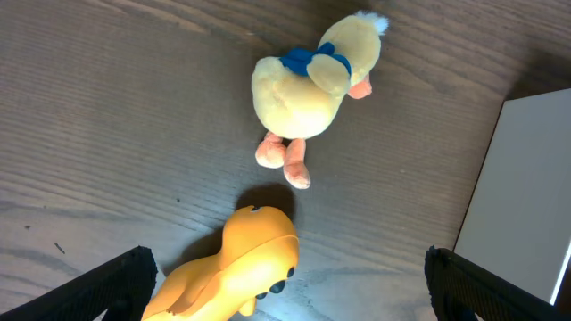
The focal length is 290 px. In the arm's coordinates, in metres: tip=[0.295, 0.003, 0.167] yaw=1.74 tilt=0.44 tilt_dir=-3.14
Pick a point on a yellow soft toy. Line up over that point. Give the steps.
Yellow soft toy: pixel (304, 80)
Where the gripper would land: (272, 193)
Offset right in the picture ≈ 0.020 m
Offset up in the picture ≈ 0.089 m
Picture right, in the arm's axes = (cos(yaw), sin(yaw)) = (cos(1.74), sin(1.74)) = (-0.168, 0.986)
Picture up, in the arm's axes = (-sin(yaw), cos(yaw)) = (-0.986, -0.168)
Move = offset right * picture right + offset up * picture up = 0.020 * (-0.168, 0.986) + 0.089 * (-0.986, -0.168) = (-0.091, 0.005) m
New position = tip + move = (0.295, 0.003) + (-0.091, 0.005) = (0.204, 0.008) m
Length of the move = sqrt((-0.091)^2 + 0.005^2) = 0.091 m
Lined up already (within 0.02 m)? 0.091 >= 0.02, so no
